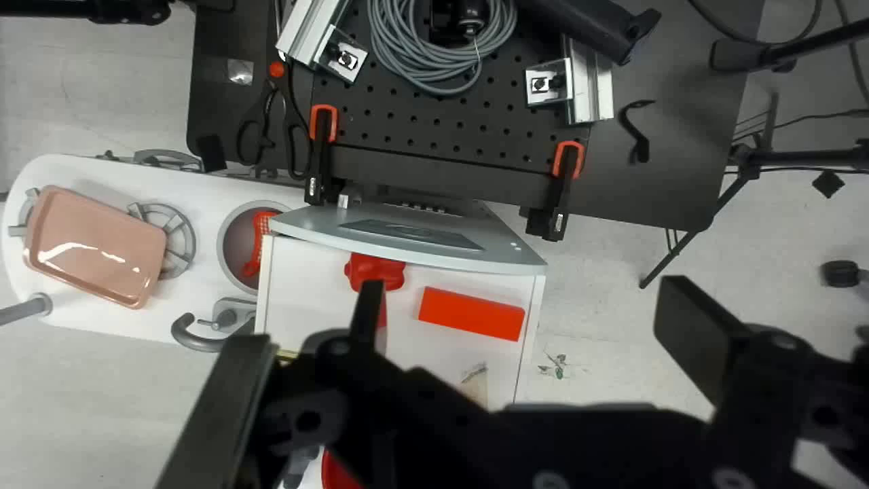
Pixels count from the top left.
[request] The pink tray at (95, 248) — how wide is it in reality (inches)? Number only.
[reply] 5.9
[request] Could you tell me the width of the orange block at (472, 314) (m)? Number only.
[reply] 0.031
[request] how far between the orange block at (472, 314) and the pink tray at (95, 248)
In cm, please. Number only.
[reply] 70.0
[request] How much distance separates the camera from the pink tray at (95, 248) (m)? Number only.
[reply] 0.815
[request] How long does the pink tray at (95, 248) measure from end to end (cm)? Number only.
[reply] 22.1
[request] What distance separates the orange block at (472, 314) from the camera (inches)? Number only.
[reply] 17.2
